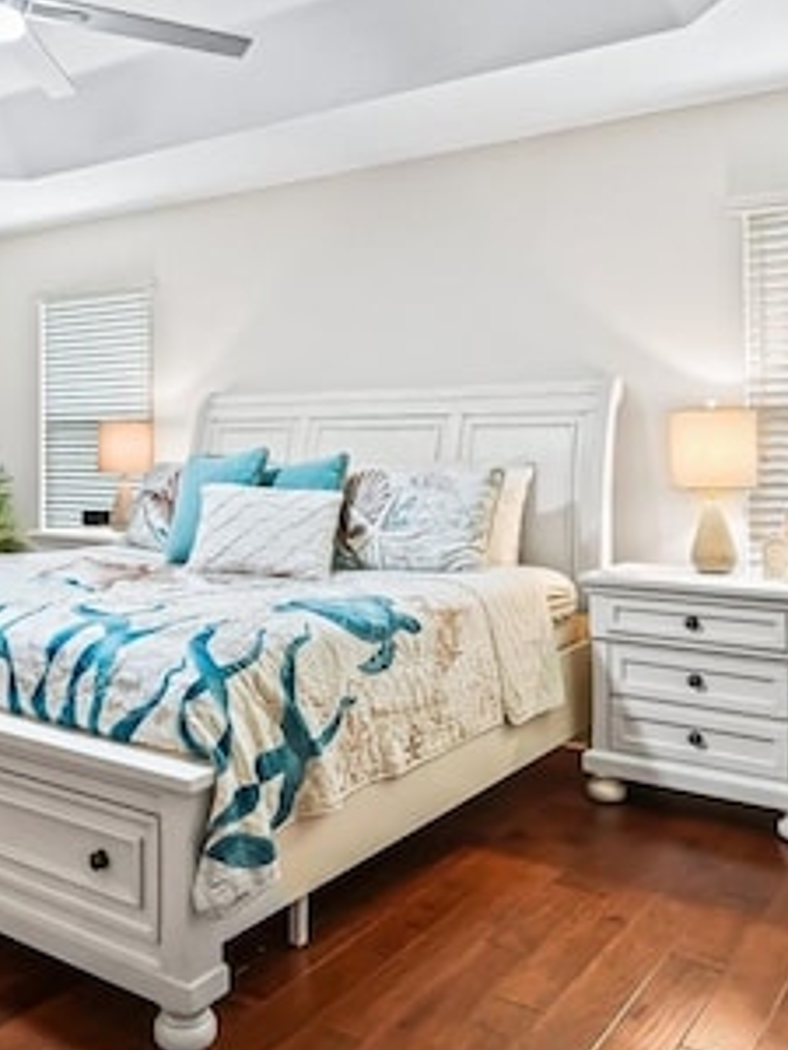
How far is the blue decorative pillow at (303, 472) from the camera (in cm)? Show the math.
Opposite edges: (268, 471), (349, 471)
Actual size: about 31.2 cm
Size in the image = 349 - 268 = 81 px
Focal length: about 1060 px
Distance from the camera = focal length * actual size / size in the image = 1060 * 31.2 / 81 = 408.3 cm
